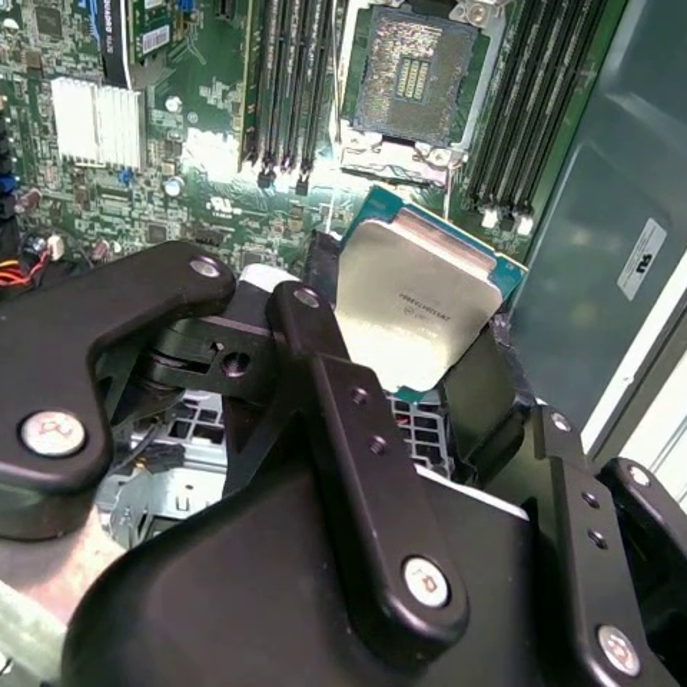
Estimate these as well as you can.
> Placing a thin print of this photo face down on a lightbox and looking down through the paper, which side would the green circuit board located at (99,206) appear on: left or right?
right
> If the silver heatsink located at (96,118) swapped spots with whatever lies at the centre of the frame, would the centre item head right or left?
left
